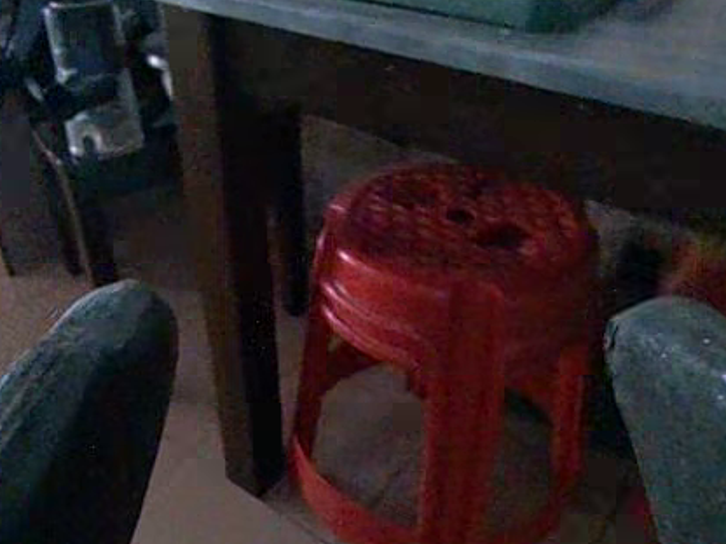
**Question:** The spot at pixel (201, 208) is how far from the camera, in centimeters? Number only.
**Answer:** 72.8

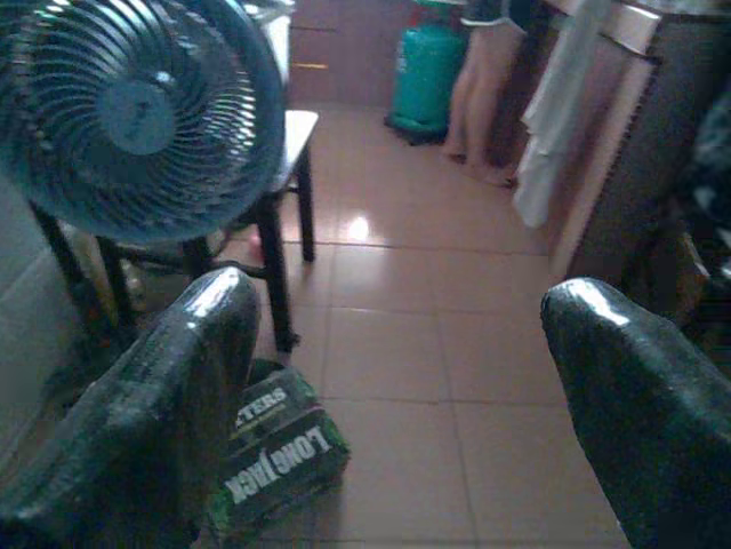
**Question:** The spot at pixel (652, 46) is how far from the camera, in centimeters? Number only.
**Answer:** 88.3

